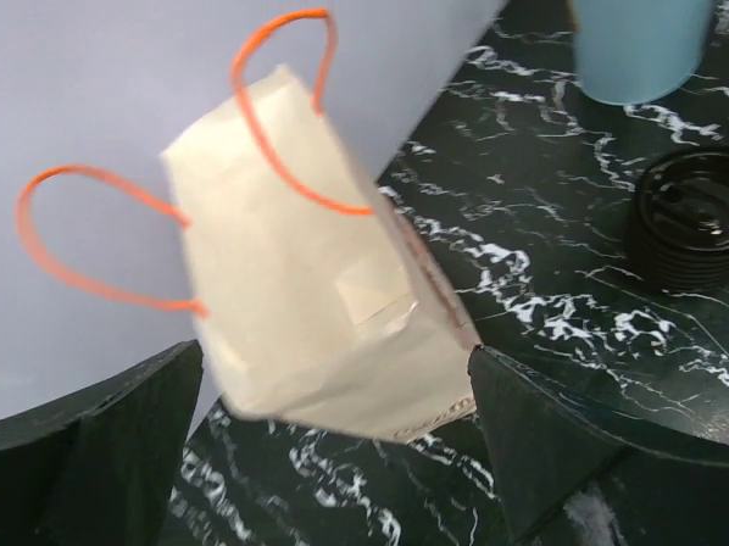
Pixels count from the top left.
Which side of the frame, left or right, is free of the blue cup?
Left.

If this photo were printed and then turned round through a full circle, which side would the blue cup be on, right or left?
Right.

